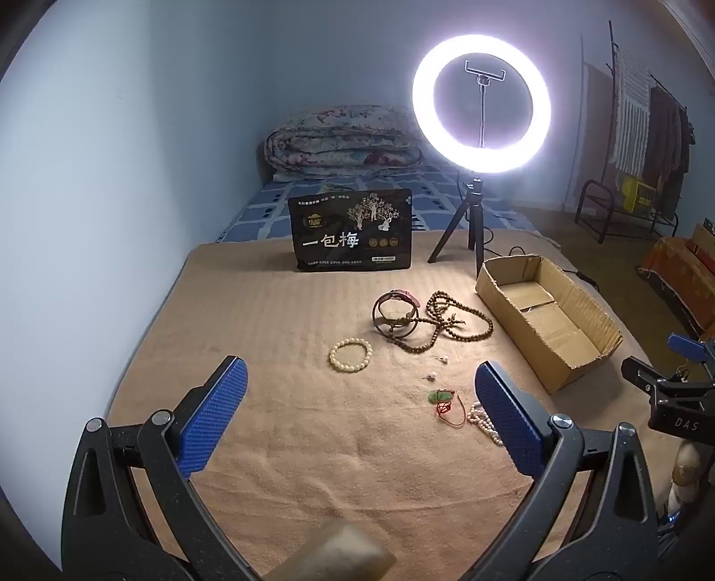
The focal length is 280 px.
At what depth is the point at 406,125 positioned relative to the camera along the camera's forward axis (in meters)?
1.043

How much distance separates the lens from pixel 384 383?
0.348 metres

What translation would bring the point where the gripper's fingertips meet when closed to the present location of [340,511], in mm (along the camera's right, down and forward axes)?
(-18, 205, 82)

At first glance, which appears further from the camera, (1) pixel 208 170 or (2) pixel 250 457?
(1) pixel 208 170

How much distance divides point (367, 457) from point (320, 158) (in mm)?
1151

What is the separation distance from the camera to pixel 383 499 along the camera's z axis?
224 mm

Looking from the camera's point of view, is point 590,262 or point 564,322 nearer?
point 564,322

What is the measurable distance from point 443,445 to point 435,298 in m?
0.264

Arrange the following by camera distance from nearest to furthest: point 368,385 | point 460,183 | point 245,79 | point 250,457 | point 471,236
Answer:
1. point 250,457
2. point 368,385
3. point 471,236
4. point 245,79
5. point 460,183

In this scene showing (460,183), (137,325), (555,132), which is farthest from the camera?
(555,132)

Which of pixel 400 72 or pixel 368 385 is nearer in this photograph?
pixel 368 385

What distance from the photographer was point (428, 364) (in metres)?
0.373

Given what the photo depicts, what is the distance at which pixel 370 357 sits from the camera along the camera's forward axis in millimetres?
385

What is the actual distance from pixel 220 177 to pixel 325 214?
1.607 feet

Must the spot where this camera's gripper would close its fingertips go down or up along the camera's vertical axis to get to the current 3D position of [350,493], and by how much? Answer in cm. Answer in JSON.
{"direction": "down", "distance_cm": 19.2}

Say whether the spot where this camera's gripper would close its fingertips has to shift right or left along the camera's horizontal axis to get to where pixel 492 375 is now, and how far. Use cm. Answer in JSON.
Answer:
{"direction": "right", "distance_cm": 5.1}

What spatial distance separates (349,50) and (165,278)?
1.480m

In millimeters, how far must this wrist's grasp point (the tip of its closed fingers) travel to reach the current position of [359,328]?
308

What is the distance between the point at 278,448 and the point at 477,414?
0.817 ft

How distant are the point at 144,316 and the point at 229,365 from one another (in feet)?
1.644

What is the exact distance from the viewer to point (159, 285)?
19.04 inches

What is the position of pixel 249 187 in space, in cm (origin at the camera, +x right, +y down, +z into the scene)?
(-44.0, -38.2, 101.1)

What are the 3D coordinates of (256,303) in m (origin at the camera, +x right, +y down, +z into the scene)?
(-0.188, 0.039, 0.484)

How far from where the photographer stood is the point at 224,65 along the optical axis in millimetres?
640

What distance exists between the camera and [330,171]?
1169mm

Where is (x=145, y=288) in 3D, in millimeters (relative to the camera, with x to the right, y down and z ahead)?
(-428, 13, 435)

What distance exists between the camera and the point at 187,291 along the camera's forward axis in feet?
1.673
